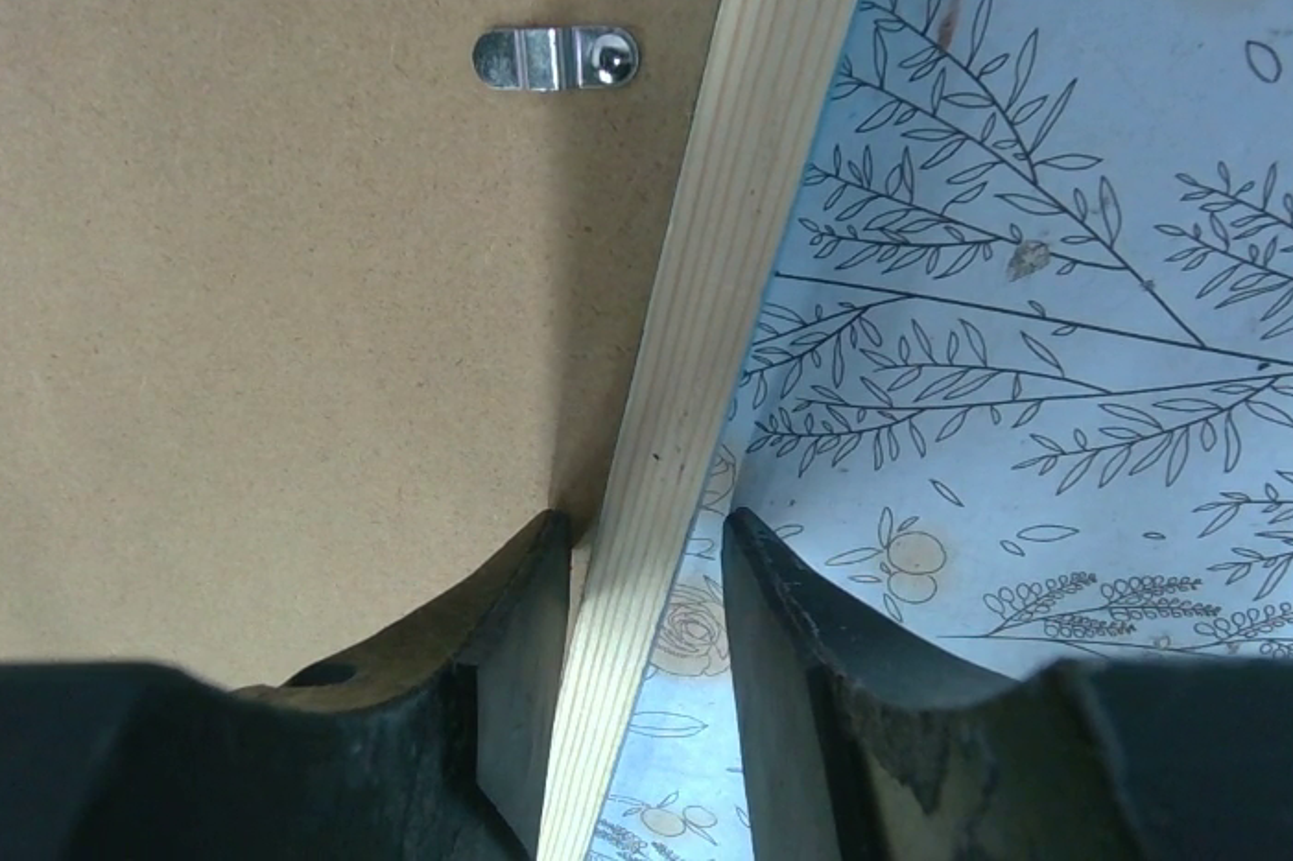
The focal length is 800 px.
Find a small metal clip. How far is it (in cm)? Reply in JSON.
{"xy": [541, 59], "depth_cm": 10.8}
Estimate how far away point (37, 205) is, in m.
0.144
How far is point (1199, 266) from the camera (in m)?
0.110
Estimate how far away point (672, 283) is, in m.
0.118
